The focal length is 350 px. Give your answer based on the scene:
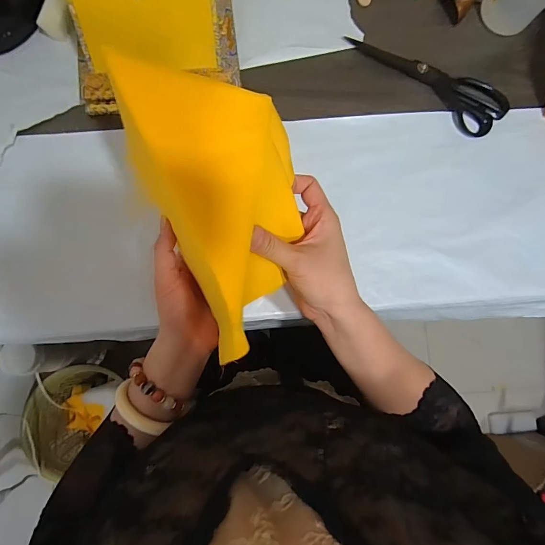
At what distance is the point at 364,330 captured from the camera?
31.5 cm

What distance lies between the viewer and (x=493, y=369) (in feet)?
3.796

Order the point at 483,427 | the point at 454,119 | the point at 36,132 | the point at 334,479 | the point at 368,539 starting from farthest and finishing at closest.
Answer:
the point at 483,427 > the point at 454,119 > the point at 36,132 > the point at 334,479 > the point at 368,539

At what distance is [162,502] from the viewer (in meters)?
0.249

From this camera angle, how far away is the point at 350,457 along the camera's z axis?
265 mm

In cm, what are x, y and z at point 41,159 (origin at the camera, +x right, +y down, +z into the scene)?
(-28.8, -14.1, 43.1)

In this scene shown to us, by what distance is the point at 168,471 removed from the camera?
0.896 feet

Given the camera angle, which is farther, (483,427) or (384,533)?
(483,427)

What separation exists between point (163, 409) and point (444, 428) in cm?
28.5

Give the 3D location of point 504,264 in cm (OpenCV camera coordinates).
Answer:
(31.9, -1.1, 47.6)

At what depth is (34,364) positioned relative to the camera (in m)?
0.696

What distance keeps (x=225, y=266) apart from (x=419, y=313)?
0.386 meters

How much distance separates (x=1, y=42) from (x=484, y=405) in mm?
1460

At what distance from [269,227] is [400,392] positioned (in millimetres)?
213

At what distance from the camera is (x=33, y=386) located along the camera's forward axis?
31.67 inches

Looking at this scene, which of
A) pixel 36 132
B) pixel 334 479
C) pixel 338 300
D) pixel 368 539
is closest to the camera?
pixel 368 539

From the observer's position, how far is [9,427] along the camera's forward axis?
29.43 inches

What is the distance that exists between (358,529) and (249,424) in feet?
0.414

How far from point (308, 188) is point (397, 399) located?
22.9cm

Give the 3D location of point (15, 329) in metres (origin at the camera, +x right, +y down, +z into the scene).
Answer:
(-0.308, 0.068, 0.414)

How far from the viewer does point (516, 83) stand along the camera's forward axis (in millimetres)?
503

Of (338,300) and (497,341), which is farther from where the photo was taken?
(497,341)
